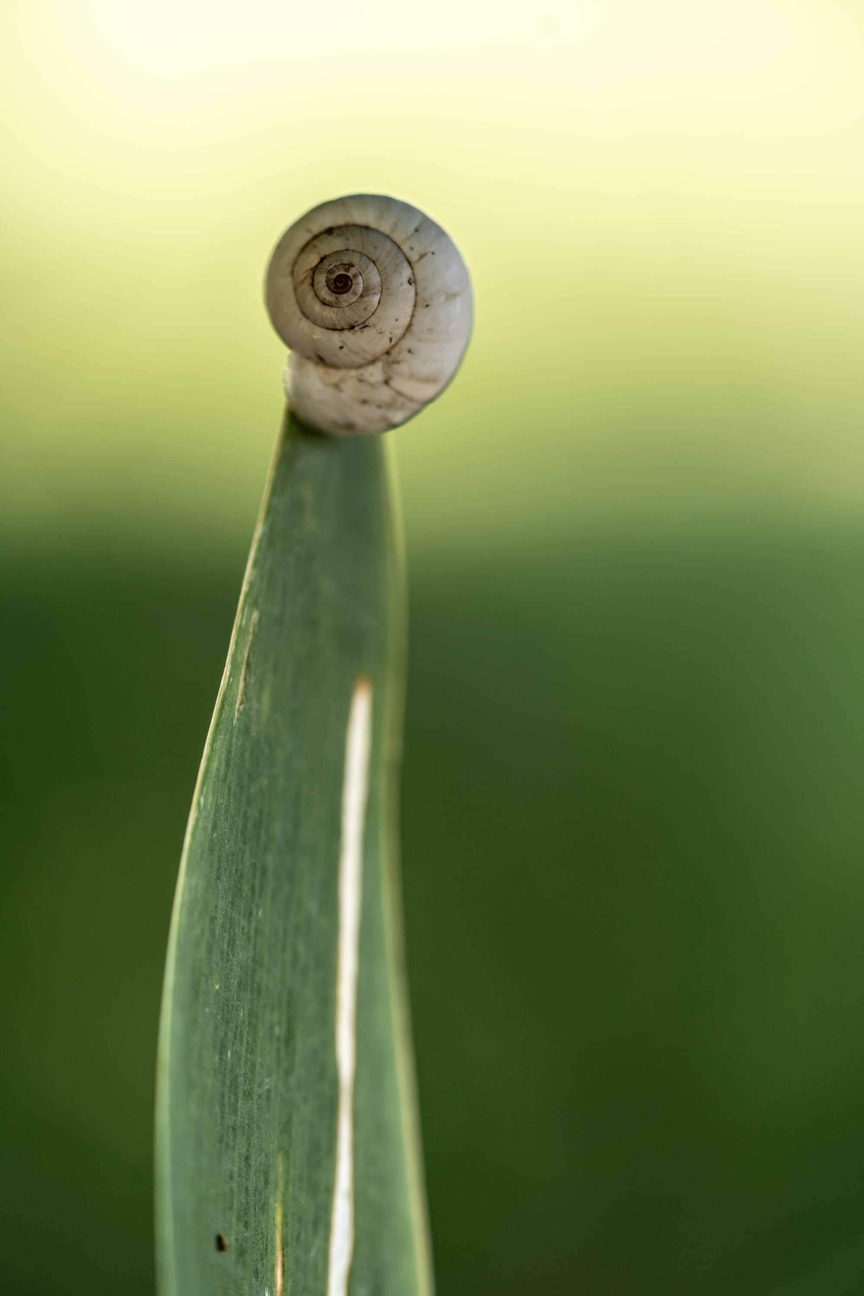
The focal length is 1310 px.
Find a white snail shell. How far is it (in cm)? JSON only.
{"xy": [367, 313], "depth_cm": 8.0}
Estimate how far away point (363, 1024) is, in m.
0.074
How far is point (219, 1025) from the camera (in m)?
0.062
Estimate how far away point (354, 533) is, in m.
0.078
